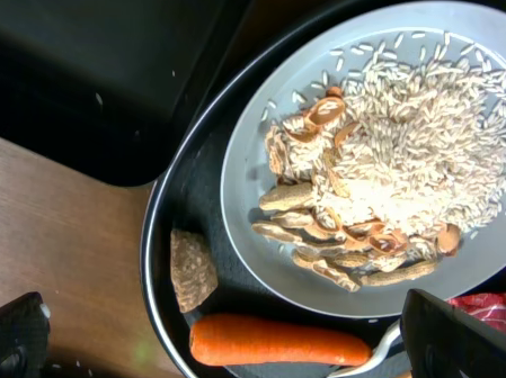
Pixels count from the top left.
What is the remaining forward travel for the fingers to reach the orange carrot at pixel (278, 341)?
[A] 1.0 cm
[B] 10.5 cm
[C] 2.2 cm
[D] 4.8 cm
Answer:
[B] 10.5 cm
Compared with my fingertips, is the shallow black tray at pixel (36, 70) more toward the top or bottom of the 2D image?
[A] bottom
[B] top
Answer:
[B] top
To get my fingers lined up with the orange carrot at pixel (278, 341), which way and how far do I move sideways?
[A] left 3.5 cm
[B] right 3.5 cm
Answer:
[B] right 3.5 cm
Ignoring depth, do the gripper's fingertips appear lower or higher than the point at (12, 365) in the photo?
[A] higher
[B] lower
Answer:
[A] higher
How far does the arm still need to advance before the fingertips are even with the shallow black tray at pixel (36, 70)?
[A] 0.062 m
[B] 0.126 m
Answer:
[B] 0.126 m
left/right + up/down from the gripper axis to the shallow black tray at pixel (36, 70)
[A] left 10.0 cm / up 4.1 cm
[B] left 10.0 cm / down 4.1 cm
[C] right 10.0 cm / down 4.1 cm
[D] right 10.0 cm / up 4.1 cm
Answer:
[A] left 10.0 cm / up 4.1 cm
